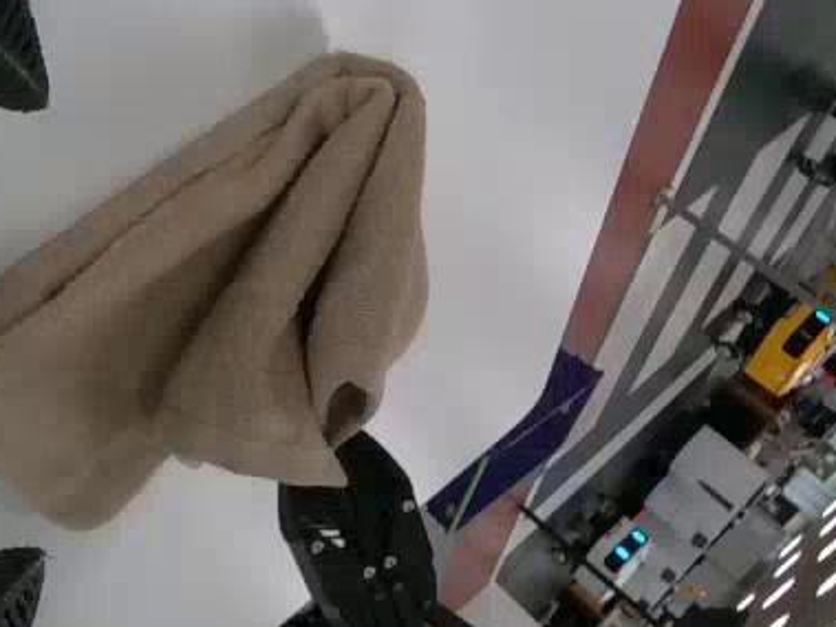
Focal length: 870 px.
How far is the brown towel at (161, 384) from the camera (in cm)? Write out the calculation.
Actual size ≈ 21.7 cm
Opposite edges: (17, 484), (420, 206)
Size in the image = √((420 − 17)² + (484 − 206)²) = 490 px
Distance from the camera = focal length × actual size / size in the image = 870 × 21.7 / 490 = 38.5 cm
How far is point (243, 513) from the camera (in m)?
0.62
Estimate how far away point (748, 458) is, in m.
8.14
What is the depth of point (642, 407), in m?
6.67
